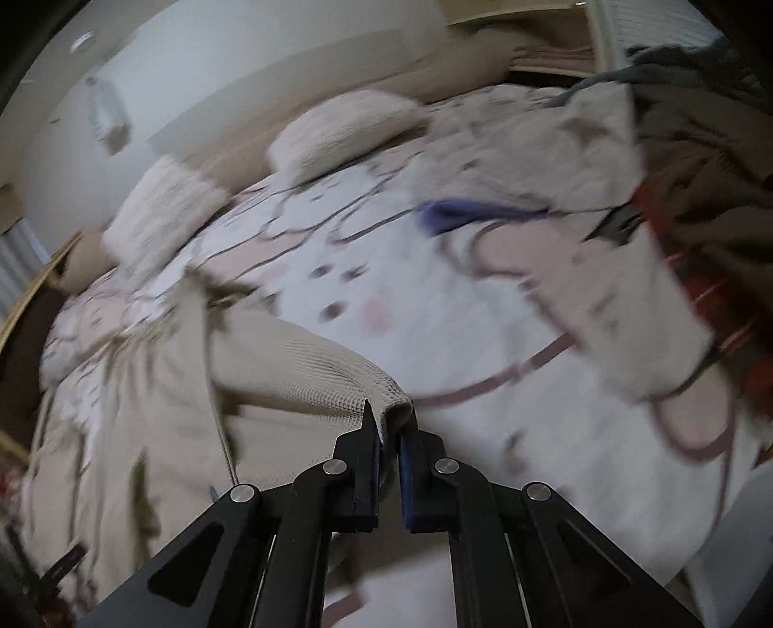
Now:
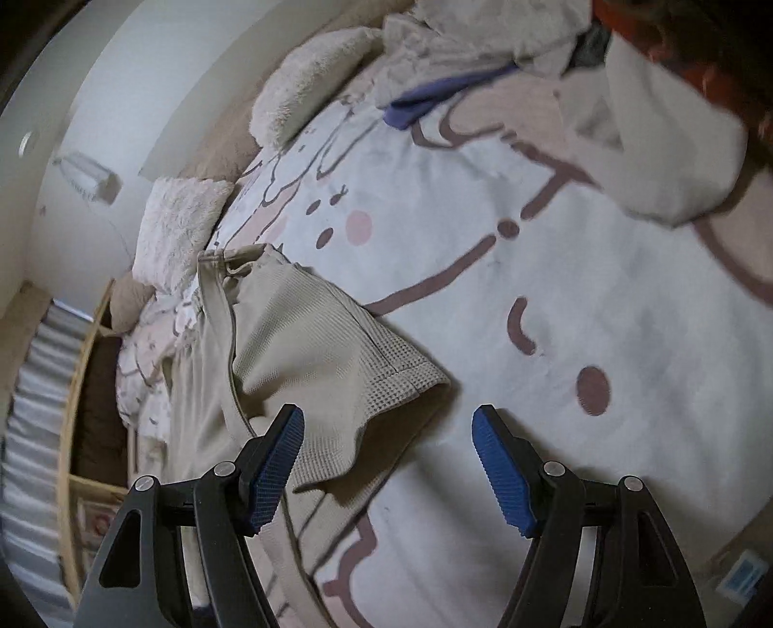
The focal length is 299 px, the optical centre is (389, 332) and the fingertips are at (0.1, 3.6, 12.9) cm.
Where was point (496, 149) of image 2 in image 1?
[515, 295]
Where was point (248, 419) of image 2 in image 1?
[224, 437]
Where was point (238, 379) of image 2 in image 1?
[220, 400]
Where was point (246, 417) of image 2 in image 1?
[223, 436]
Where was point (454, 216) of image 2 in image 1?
[469, 345]
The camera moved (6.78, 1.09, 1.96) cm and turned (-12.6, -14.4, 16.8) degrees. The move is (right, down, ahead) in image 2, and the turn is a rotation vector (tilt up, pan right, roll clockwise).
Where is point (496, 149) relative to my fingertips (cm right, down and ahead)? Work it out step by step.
Match in image 1: (515, 295)
Lens distortion: too large to triangulate
Estimated depth: about 17.4 cm
Right of the camera: about 7.6 cm
Down from the camera: about -13.0 cm
From the fingertips = (right, down, depth) - fingertips = (7.6, -13.0, 17.4) - (0.1, 3.6, 12.9) = (7.5, -16.6, 4.5) cm
Between the fingers? no
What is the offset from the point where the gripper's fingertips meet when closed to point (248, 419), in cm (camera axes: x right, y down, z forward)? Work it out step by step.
Match in image 1: (224, 437)
Lens distortion: large, but it mostly cancels out here
With the camera's turn undone = (224, 437) rotated by (12.6, 14.4, -16.8) degrees = (340, 389)
Parallax in x = 340 - 248 = 92 px
Pixels from centre = 340 - 389 = -49 px
Depth = (focal length * move right - pixels from centre * move ahead) / parallax = (299 * 6.78 - (-49) * 1.96) / 92 = (2027.22 - (-96.04)) / 92 = 2123.26 / 92 = 23.1 cm
Right of the camera: about -12.3 cm
Down from the camera: about 7.6 cm
From the fingertips = (right, down, depth) - fingertips = (-12.3, 7.6, 23.1) - (0.1, 3.6, 12.9) = (-12.4, 4.0, 10.2) cm
Between the fingers? no
